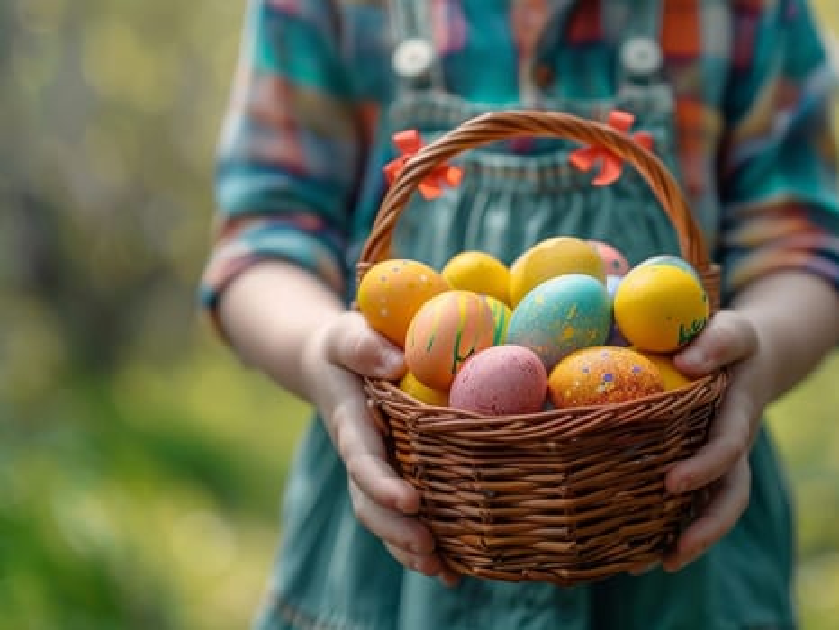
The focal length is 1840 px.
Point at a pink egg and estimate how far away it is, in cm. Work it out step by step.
Location: (501, 382)
Edges: (449, 391), (546, 375)
Apparent size = √((546 − 449)² + (391 − 375)²) = 98 px
Physical size ≈ 5.0 cm
Distance = focal length × physical size ÷ apparent size = 1840 × 5.0 ÷ 98 = 93.9 cm
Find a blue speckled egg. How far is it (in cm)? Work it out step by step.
Location: (562, 317)
Edges: (506, 341), (607, 297)
Apparent size = √((607 − 506)² + (341 − 297)²) = 110 px
Physical size ≈ 5.8 cm
Distance = focal length × physical size ÷ apparent size = 1840 × 5.8 ÷ 110 = 97.0 cm
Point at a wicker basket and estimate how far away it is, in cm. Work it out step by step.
Location: (560, 452)
Edges: (528, 110), (557, 582)
Apparent size = √((557 − 528)² + (582 − 110)²) = 473 px
Physical size ≈ 23.5 cm
Distance = focal length × physical size ÷ apparent size = 1840 × 23.5 ÷ 473 = 91.4 cm
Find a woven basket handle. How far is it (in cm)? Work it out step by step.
Location: (539, 128)
Edges: (405, 164), (679, 189)
Apparent size = √((679 − 405)² + (189 − 164)²) = 275 px
Physical size ≈ 14.4 cm
Distance = focal length × physical size ÷ apparent size = 1840 × 14.4 ÷ 275 = 96.3 cm
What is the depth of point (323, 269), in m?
1.111
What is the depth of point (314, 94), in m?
1.117
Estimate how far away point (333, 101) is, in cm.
112.7
